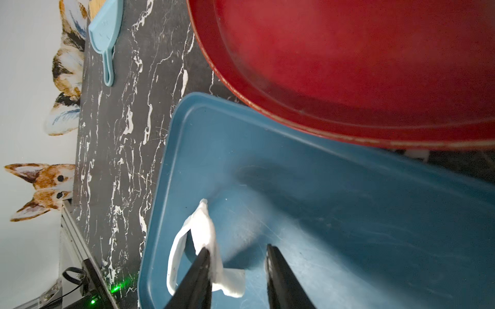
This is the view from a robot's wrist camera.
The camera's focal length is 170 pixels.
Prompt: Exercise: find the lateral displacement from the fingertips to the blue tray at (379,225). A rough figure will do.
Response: Taken left-right from the claw, the blue tray is located 8 cm to the right.

